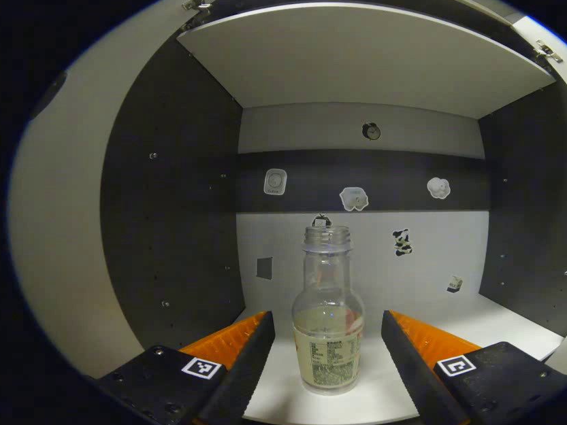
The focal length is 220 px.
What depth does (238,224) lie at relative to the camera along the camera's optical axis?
0.37 m

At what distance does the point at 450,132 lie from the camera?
11.67 inches

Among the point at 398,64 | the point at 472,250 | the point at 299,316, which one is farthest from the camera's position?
the point at 472,250

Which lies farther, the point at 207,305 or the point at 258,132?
the point at 258,132

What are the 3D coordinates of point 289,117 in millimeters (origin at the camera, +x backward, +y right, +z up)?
(-362, 4, 196)

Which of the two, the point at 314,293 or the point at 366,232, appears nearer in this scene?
the point at 314,293

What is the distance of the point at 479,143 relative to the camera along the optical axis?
28.0 cm

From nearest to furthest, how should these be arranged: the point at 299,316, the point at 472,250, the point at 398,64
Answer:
the point at 299,316 < the point at 398,64 < the point at 472,250

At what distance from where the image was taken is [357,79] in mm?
258

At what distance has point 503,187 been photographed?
9.06 inches

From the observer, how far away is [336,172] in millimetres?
340

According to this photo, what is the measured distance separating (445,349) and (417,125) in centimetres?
39.7

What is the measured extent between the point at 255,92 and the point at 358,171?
0.773 feet

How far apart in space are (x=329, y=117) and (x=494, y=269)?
17.65 inches

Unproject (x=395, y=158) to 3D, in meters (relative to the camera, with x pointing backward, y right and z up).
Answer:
(-0.321, 0.185, 0.106)

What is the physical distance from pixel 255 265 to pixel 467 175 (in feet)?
1.41

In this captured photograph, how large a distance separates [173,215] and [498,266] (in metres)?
0.51

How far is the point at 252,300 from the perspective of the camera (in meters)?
0.37

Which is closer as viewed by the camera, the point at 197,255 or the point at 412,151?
the point at 197,255

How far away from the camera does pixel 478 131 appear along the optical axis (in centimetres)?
27.9

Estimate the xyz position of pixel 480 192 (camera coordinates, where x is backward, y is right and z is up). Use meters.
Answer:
(-0.281, 0.360, 0.050)

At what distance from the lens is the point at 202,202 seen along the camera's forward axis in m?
0.27

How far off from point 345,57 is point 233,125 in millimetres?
223
